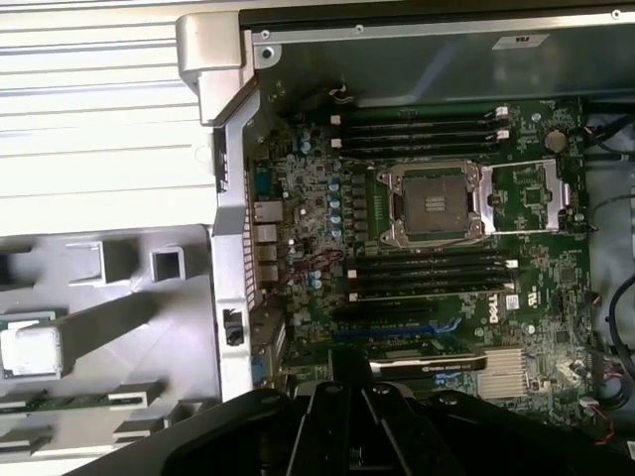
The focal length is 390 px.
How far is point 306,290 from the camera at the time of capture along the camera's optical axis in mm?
359

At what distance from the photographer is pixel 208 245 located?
38.1 cm

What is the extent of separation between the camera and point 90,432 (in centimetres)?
37.8

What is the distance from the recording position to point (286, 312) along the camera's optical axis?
0.359 metres

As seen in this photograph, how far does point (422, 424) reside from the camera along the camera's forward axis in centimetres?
9.2

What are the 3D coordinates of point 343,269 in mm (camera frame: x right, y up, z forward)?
(23, -24, 353)

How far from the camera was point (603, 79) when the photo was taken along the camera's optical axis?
322 mm

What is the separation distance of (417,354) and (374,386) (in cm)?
19.4

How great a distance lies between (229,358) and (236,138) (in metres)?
0.122

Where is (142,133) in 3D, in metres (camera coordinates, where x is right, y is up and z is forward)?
(-0.170, 0.106, 0.376)

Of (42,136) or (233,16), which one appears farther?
(42,136)

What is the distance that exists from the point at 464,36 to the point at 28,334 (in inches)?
12.24

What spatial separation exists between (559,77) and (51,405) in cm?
52.7

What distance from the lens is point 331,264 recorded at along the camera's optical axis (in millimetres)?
357

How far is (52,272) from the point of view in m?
0.374

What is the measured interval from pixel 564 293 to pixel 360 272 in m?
0.192

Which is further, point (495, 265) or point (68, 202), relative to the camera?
point (68, 202)

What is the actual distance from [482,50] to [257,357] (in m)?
0.244

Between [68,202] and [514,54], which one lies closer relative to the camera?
[514,54]

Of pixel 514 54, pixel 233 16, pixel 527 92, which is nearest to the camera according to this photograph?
pixel 233 16

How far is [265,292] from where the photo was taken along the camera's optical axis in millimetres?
337

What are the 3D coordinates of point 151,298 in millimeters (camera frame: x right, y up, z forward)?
(-161, -54, 376)

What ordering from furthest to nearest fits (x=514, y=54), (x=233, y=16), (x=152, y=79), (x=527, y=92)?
(x=152, y=79)
(x=527, y=92)
(x=514, y=54)
(x=233, y=16)
